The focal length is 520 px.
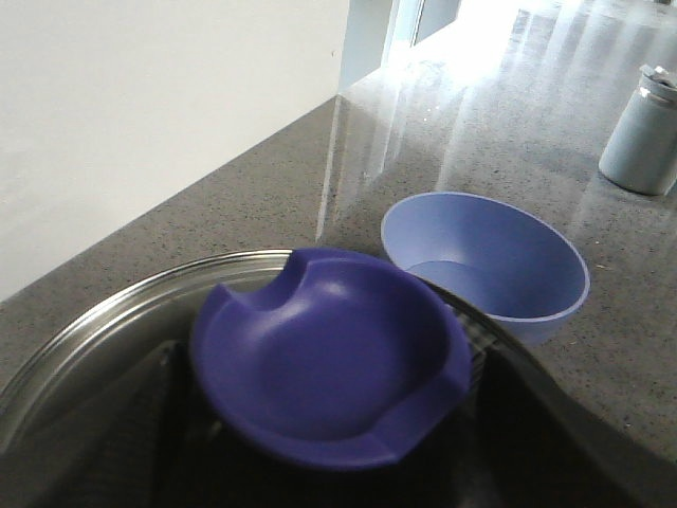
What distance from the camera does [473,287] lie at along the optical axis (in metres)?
0.43

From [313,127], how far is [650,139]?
1.291 ft

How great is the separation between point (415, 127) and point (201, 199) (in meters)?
0.34

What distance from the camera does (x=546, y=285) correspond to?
0.42 metres

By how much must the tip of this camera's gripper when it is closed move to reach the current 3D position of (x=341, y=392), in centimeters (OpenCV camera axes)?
(0.1, 0.3, 0.1)

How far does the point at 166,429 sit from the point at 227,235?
0.35 metres

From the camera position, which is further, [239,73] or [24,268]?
[239,73]

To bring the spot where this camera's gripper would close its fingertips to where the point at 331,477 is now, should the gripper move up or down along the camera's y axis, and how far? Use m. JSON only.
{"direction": "down", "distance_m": 0.023}

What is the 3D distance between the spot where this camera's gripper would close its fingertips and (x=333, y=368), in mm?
6

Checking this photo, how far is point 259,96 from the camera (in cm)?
55.9

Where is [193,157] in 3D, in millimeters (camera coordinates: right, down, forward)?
(-137, -71, 490)

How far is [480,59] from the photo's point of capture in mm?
1015

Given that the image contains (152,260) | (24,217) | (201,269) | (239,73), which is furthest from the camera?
(239,73)

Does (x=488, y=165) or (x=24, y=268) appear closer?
(x=24, y=268)

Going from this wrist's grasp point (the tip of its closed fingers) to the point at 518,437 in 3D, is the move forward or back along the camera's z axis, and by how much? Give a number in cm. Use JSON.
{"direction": "back", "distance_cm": 2.0}

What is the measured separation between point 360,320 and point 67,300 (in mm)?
299

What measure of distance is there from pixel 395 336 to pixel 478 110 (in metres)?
0.72

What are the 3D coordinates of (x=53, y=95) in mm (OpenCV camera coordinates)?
(-179, -86, 330)

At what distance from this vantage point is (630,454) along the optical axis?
76 millimetres

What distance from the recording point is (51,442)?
69 millimetres

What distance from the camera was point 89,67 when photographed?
0.35 m

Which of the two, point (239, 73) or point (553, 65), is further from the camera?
point (553, 65)

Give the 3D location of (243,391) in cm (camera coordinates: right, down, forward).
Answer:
(-2.0, 3.4, 11.2)

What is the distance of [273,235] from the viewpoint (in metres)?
0.46

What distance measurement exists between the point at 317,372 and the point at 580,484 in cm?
6.1

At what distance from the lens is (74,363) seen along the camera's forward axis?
6.51 inches

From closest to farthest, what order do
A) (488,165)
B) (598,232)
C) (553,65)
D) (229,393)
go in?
(229,393)
(598,232)
(488,165)
(553,65)
